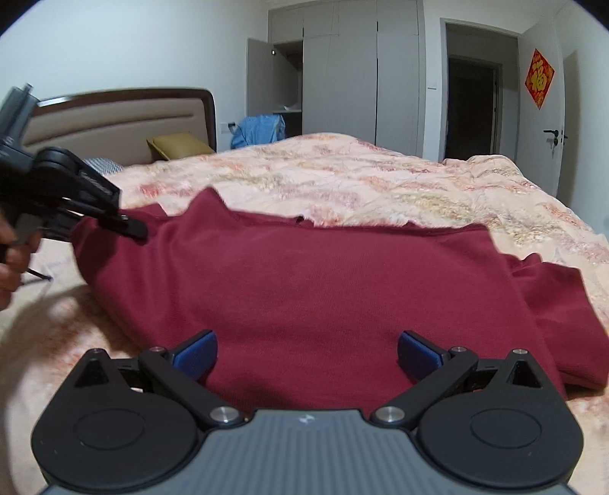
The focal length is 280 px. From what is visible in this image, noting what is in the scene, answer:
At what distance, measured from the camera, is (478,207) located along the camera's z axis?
0.482 m

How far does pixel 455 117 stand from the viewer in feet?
10.829

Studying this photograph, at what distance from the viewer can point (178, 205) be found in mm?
468

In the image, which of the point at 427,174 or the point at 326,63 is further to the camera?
the point at 326,63

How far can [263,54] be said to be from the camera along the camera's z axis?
2541 millimetres

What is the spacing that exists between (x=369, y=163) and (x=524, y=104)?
216.5 cm

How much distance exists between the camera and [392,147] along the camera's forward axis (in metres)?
2.544

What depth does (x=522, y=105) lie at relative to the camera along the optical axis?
1.748 metres

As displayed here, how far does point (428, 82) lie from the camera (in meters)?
2.114

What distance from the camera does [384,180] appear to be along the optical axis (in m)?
0.701

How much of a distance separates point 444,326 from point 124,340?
214 mm

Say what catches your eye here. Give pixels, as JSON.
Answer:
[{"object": "bed", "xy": [419, 179]}, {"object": "red garment", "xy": [324, 289]}]

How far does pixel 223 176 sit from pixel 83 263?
0.562m

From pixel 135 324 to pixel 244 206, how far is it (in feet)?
1.185

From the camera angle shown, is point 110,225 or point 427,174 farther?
point 427,174

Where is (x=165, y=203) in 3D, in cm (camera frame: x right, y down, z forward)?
(-26.9, -11.7, 47.5)

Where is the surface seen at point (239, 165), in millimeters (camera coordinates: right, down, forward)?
(-231, -340, 900)

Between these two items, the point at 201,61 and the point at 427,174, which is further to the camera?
the point at 201,61
